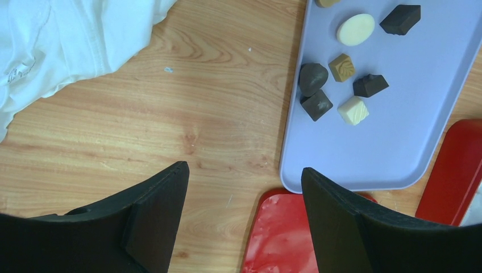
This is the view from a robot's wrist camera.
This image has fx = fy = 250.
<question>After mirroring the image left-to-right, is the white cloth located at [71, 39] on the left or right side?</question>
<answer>right</answer>
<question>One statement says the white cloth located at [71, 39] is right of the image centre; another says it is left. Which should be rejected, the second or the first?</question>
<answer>the first</answer>
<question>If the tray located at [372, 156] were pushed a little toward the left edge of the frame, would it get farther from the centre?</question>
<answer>no</answer>
